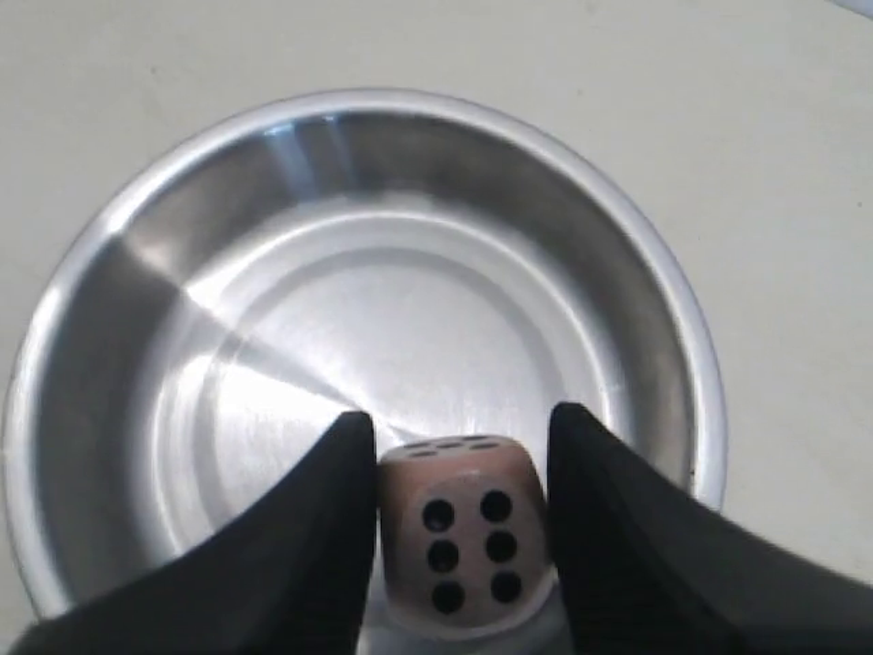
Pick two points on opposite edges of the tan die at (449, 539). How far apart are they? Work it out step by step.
True span ≈ 2.7 cm
Opposite edges: (382, 544), (546, 532)
Apparent span = √((546 − 382)² + (544 − 532)²) = 164 px
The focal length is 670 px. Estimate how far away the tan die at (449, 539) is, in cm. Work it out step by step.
Depth = focal length × true span ÷ apparent span = 670 × 2.7 ÷ 164 = 11.0 cm
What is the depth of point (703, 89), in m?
0.247
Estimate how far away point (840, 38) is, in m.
0.253
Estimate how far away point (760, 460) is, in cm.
20.7
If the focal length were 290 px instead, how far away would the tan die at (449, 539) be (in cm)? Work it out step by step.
Depth = focal length × true span ÷ apparent span = 290 × 2.7 ÷ 164 = 4.8 cm
